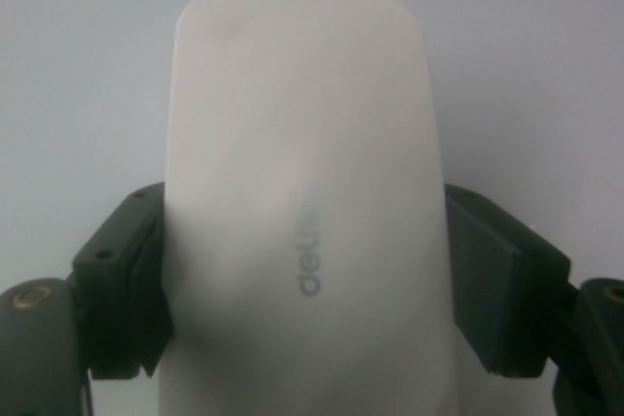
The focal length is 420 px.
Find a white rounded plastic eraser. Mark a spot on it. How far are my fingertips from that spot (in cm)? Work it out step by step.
Where the fingertips would meet: pixel (299, 209), depth: about 11.2 cm
White rounded plastic eraser: pixel (308, 273), depth: about 8.5 cm
Forward = object depth - fingertip depth = 8.5 - 11.2 = -2.7 cm
Right of the fingertips: about -0.1 cm
Down from the fingertips: about 1.1 cm
Straight-line distance = sqrt(forward^2 + right^2 + down^2) = sqrt((-2.7)^2 + (-0.1)^2 + 1.1^2) = 2.9 cm
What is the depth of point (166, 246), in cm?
8.6
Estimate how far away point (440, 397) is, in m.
0.080
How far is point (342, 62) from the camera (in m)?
0.098
